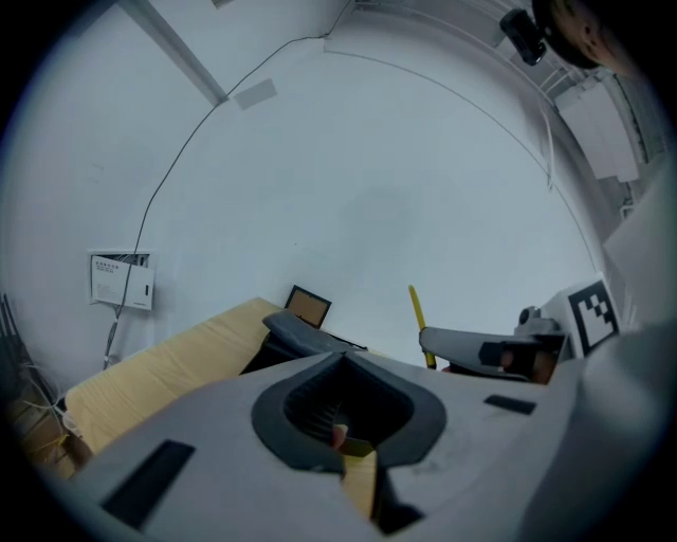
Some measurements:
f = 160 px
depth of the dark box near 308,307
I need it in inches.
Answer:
About 22.0in
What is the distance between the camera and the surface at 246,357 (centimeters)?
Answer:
About 29.0cm
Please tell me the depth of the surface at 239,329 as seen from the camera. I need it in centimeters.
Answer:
About 36.0cm
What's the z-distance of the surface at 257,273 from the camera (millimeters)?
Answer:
About 563mm
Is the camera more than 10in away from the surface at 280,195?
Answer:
Yep
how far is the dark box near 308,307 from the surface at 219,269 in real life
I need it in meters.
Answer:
About 0.399m
